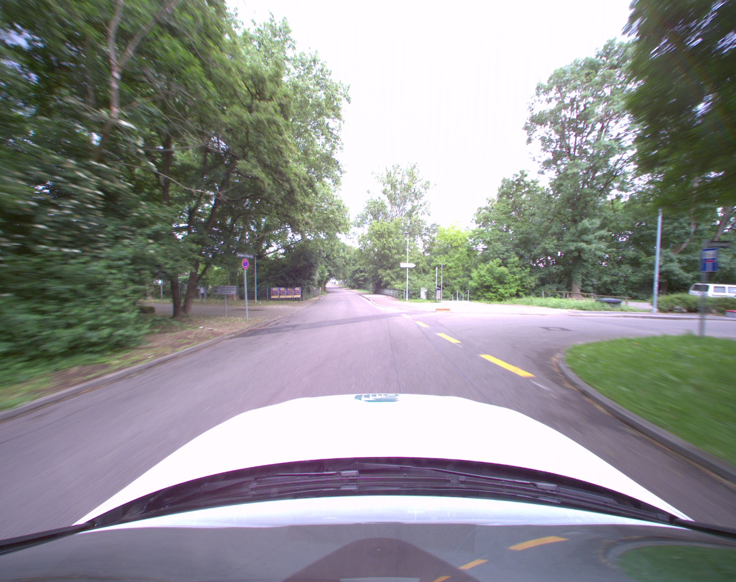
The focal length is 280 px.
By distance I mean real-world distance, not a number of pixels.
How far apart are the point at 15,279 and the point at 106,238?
1.77m

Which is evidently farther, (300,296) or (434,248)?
(434,248)

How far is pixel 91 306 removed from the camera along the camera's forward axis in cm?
595

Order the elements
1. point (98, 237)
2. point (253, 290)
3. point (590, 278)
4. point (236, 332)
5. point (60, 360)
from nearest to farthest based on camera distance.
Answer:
point (60, 360)
point (98, 237)
point (236, 332)
point (253, 290)
point (590, 278)

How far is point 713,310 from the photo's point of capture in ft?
50.6

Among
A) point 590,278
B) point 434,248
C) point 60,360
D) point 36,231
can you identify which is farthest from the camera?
point 434,248

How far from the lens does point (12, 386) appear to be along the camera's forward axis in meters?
4.12

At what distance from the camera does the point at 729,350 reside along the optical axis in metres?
6.40

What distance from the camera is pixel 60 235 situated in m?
6.35

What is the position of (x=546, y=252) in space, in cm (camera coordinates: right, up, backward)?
(1760, 371, -2795)

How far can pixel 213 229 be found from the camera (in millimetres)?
13520

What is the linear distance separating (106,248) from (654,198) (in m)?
13.0

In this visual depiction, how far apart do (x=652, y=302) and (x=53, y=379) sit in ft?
81.0

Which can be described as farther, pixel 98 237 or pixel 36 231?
pixel 98 237

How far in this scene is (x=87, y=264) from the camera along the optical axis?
5.92 metres

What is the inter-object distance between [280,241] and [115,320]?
2825 cm

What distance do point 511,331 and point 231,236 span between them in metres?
12.6

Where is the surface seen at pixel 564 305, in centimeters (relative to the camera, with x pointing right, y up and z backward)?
(1219, -100, -1755)

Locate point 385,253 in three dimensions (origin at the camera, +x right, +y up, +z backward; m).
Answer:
(1.76, 5.14, -39.68)

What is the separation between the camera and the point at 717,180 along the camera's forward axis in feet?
17.0

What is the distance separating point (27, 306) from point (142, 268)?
2179 millimetres

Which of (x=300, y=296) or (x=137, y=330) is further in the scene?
(x=300, y=296)

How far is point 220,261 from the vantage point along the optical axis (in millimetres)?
12051
